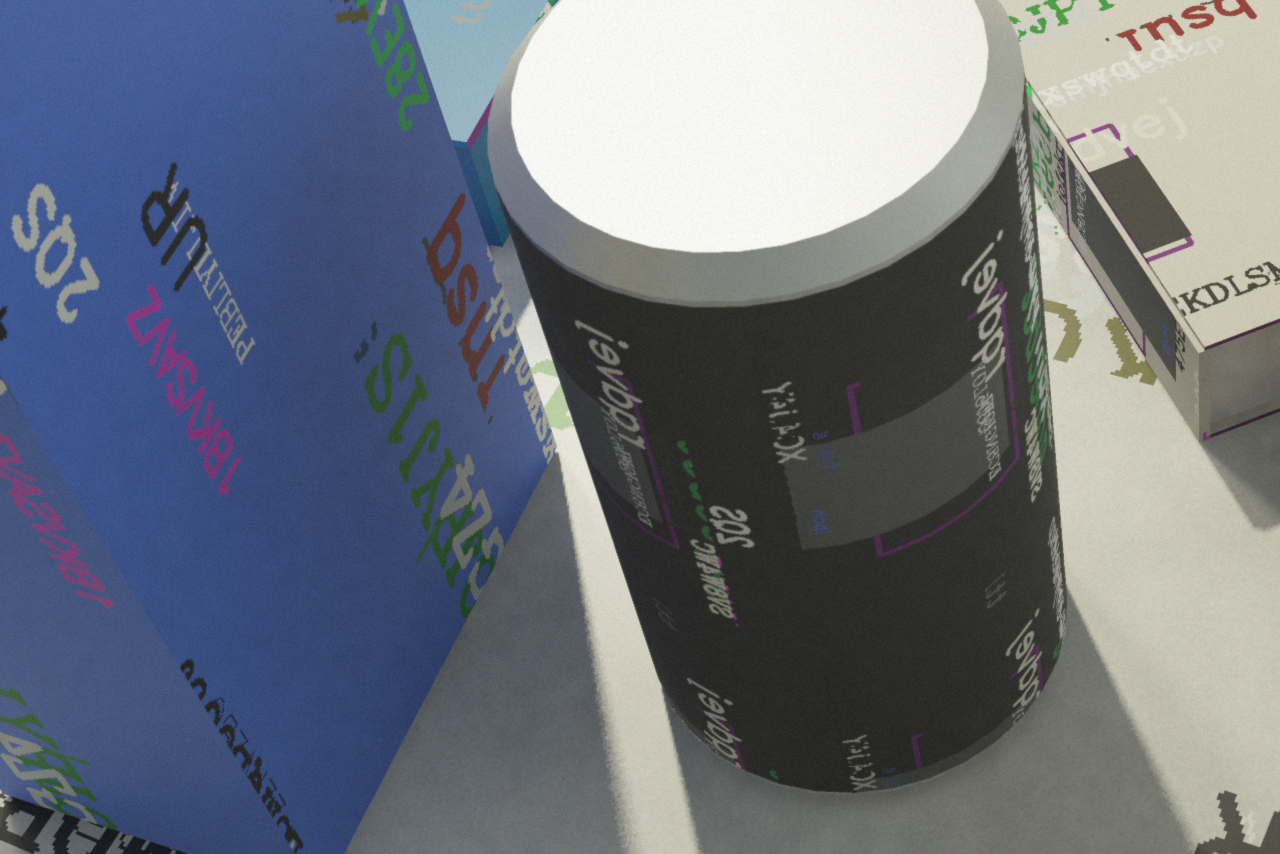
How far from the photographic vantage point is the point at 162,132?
290 millimetres

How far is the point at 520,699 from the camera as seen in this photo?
1.268 ft

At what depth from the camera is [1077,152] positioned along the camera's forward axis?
1.327 ft

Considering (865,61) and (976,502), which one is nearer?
(865,61)

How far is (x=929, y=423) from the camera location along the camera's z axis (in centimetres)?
29.7

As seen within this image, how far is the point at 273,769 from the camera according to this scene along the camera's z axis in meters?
0.348

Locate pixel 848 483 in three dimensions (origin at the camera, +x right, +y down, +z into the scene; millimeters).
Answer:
(26, 7, 300)

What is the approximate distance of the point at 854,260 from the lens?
27.1 cm

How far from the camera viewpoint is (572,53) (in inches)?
11.69

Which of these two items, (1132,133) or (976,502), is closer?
(976,502)

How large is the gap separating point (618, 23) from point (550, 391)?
135 millimetres

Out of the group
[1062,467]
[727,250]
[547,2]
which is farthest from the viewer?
[547,2]

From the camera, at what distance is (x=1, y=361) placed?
27.1 centimetres

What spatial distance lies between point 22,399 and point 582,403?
72 mm

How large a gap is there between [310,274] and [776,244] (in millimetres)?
84

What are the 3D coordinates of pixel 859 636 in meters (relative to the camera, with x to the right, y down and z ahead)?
(0.030, 0.028, 0.326)

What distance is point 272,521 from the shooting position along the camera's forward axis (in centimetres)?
33.3

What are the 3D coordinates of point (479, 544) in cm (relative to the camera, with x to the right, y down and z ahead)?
(-2.6, 1.9, 39.6)

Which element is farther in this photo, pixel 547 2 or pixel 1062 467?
pixel 547 2

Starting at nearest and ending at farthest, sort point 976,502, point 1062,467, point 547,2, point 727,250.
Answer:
1. point 727,250
2. point 976,502
3. point 1062,467
4. point 547,2

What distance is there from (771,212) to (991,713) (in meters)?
0.110

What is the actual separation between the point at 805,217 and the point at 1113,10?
172 millimetres
